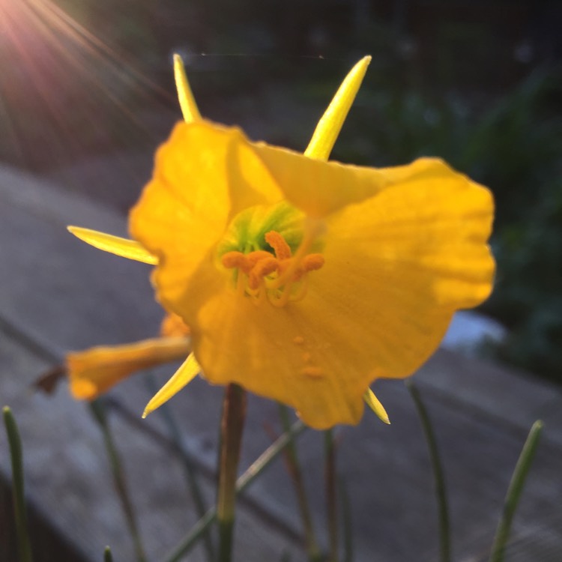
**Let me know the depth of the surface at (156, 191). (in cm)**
about 9 cm

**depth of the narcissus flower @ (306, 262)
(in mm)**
about 98 mm

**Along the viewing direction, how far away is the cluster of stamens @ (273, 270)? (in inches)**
about 4 in

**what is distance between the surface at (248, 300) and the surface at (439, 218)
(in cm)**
about 2 cm

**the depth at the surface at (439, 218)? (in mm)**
about 97 mm

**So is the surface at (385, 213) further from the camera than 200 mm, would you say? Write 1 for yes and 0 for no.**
0

